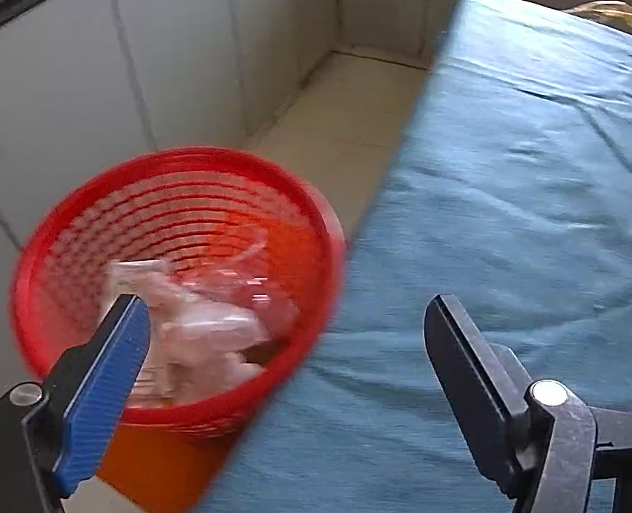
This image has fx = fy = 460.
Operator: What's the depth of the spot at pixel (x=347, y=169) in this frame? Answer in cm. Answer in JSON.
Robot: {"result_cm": 136.9}
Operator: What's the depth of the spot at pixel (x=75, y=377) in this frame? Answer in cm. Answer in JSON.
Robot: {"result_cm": 8.0}
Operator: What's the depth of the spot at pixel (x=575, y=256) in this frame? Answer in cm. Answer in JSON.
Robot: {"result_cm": 26.3}
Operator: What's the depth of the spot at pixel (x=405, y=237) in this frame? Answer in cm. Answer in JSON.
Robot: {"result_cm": 27.2}
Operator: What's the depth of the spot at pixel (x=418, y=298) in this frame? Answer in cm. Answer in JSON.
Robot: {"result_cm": 24.7}
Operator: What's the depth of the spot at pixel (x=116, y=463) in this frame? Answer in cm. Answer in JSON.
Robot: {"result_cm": 34.2}
